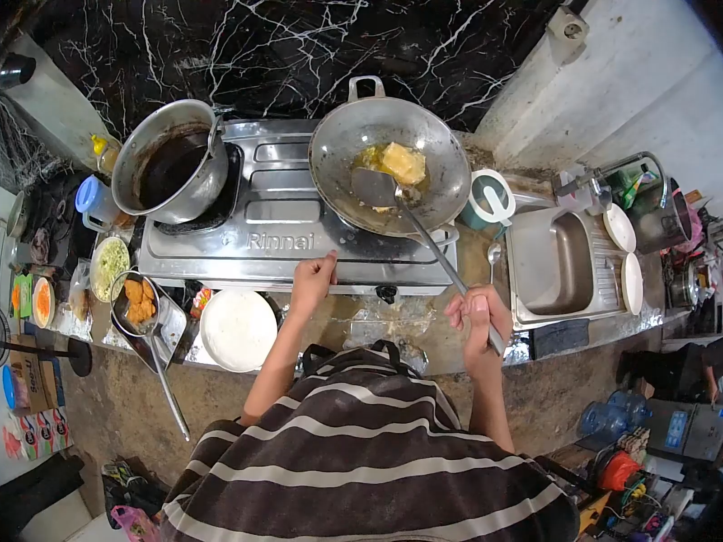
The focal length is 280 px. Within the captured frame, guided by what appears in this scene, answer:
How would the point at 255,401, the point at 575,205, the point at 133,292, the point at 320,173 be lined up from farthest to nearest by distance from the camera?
the point at 575,205, the point at 133,292, the point at 320,173, the point at 255,401

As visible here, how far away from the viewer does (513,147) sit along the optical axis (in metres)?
0.60

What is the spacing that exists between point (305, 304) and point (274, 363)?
10.8 centimetres

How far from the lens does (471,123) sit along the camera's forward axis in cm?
60.8

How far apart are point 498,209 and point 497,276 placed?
17.4 centimetres

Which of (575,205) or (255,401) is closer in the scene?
(255,401)

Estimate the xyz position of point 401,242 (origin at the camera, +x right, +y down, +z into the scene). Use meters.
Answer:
(0.077, -0.054, 0.532)

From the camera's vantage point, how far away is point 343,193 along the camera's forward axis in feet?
1.57

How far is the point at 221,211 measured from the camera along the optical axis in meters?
0.51

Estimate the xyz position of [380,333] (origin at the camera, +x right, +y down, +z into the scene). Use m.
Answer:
(0.043, 0.141, 0.622)

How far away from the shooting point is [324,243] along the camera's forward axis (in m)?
0.52

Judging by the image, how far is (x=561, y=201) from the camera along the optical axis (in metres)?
0.72

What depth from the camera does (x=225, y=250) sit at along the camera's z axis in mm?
501

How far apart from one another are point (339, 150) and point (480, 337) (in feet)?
1.36

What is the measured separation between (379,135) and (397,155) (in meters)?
0.06

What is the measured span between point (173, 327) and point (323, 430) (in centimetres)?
53.9

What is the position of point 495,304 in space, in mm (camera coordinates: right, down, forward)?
(141, 36, 268)

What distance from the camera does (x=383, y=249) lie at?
52.7 centimetres

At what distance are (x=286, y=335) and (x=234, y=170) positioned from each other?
369 mm

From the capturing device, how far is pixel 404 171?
0.52 m

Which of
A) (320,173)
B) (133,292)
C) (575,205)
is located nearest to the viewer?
(320,173)

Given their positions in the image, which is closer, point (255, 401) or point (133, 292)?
point (255, 401)
